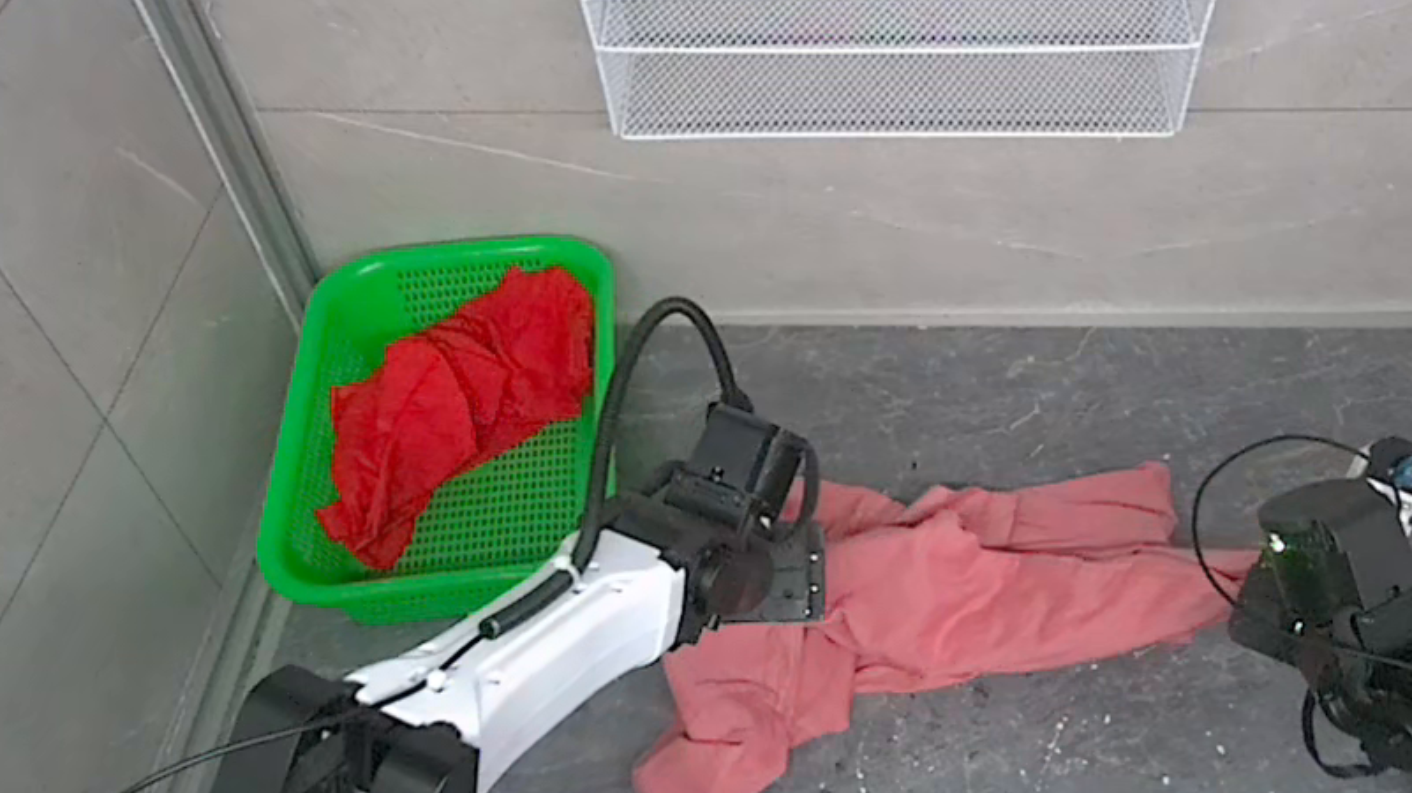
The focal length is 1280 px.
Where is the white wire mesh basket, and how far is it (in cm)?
(697, 36), 89.8 cm
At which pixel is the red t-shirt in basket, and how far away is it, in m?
(529, 348), 1.147 m
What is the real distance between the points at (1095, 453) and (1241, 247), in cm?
25.1
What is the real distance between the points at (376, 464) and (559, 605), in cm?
52.0
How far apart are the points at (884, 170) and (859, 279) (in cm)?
12.8
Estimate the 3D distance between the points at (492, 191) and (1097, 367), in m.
0.575
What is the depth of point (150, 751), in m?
1.006
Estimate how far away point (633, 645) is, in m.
0.627
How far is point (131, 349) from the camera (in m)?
0.971
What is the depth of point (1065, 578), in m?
0.918
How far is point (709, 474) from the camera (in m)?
0.731
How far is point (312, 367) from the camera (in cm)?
108.6
